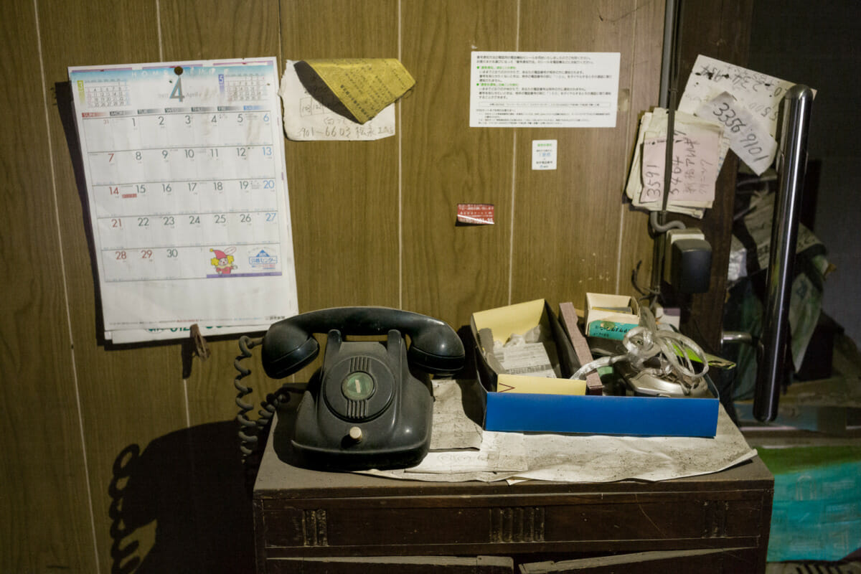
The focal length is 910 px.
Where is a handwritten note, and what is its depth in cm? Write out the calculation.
Location: (736, 85)
Edges: (688, 78), (780, 100)
Size in the image = √((780 − 688)² + (100 − 78)²) = 95 px
Physical size ≈ 12.7 cm
Depth = focal length × physical size / size in the image = 910 × 12.7 / 95 = 121.7 cm
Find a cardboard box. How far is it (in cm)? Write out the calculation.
Location: (578, 405)
Edges: (475, 359), (713, 435)
Size in the image = √((713 − 475)² + (435 − 359)²) = 250 px
Physical size ≈ 28.9 cm
Depth = focal length × physical size / size in the image = 910 × 28.9 / 250 = 105.2 cm
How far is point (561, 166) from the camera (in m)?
1.24
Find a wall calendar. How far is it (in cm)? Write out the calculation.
Location: (185, 194)
Edges: (164, 63), (206, 328)
Size in the image = √((206 − 164)² + (328 − 63)²) = 268 px
Physical size ≈ 36.6 cm
Depth = focal length × physical size / size in the image = 910 × 36.6 / 268 = 124.3 cm
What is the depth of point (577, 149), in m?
1.24
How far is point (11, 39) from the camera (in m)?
1.20
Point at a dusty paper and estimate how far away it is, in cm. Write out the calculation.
Location: (584, 457)
Edges: (370, 471), (753, 450)
Size in the image = √((753 − 370)² + (471 − 450)²) = 384 px
Physical size ≈ 43.0 cm
Depth = focal length × physical size / size in the image = 910 × 43.0 / 384 = 101.9 cm
